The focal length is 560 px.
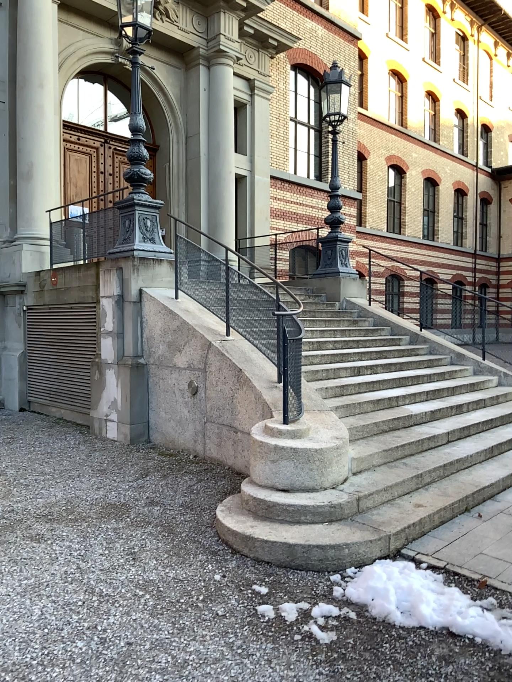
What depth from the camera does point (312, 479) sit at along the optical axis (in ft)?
13.9

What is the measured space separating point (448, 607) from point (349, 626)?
60 centimetres

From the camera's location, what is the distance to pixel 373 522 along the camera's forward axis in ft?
13.1

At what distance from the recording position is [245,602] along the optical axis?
317 cm

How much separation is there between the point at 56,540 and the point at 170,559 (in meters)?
0.84

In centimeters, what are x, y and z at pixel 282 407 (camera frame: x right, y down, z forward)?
(23, 61, 466)

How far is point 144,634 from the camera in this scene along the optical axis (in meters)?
2.83

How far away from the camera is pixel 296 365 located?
4.75 metres

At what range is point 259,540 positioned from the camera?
370 centimetres

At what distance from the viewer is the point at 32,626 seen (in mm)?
2883

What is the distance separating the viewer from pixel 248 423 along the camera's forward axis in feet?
15.7

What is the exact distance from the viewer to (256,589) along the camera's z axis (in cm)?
332

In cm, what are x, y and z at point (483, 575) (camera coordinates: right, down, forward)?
(142, 151, 351)

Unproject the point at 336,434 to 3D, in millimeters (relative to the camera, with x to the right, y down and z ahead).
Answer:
(646, 803, 4492)
